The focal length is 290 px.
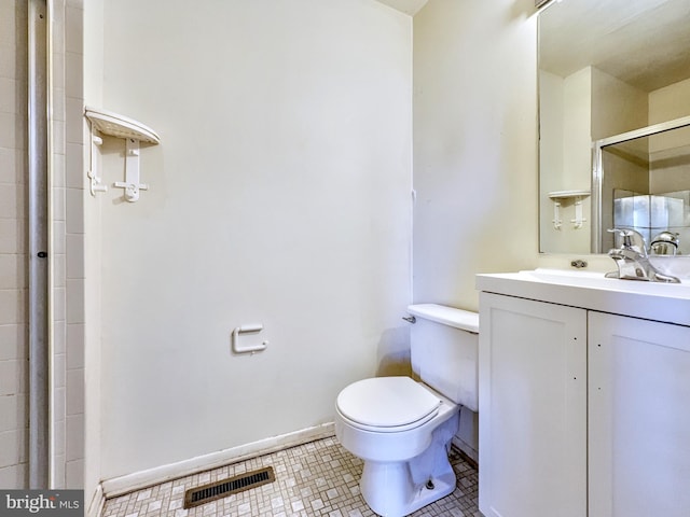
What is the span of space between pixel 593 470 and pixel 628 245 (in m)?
0.66

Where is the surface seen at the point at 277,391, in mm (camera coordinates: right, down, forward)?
(-346, 683, 1504)

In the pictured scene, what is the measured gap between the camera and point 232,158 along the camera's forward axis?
139cm

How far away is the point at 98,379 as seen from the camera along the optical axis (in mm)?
1177

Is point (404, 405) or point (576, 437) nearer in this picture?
point (576, 437)

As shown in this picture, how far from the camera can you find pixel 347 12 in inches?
64.4

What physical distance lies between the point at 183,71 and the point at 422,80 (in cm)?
127

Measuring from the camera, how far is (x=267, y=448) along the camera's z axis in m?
1.48

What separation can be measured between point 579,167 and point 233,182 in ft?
4.75

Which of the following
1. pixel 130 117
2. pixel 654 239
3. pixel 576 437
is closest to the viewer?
pixel 576 437

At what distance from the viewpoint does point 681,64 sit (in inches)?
34.8

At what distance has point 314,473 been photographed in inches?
53.2

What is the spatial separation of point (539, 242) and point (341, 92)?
1.26 meters

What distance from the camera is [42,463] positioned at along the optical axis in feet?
3.03

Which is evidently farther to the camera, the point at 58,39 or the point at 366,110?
the point at 366,110

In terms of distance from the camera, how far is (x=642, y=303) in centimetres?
62

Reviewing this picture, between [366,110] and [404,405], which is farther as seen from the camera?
[366,110]

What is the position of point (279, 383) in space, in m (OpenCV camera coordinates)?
(-0.33, 0.64, 1.51)

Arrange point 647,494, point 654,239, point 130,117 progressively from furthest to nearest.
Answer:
point 130,117 → point 654,239 → point 647,494

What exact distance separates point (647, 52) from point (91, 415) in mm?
2294

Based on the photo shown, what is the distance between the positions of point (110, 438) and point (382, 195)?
1721 millimetres

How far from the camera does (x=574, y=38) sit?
112 centimetres

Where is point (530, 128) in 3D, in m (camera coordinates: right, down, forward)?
(0.78, -0.54, 1.23)
